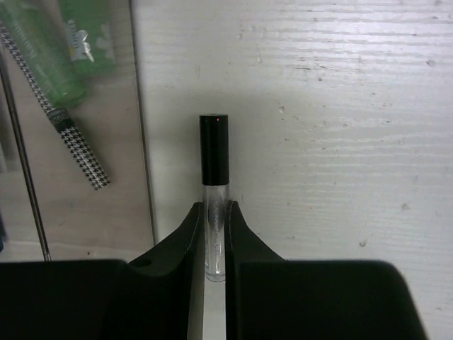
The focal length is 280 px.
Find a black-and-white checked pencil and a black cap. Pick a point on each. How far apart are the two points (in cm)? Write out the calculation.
Black-and-white checked pencil: at (73, 138), depth ≈ 14.6 cm
Black cap: at (214, 152), depth ≈ 12.8 cm
Difference across the image ≈ 7.5 cm
Depth difference = 14.6 − 12.8 = 1.8 cm
Total distance = √(difference across the image² + depth difference²) = √(7.5² + 1.8²) = 7.7 cm
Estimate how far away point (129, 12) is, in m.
0.133
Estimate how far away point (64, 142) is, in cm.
14.6
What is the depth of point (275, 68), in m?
0.129
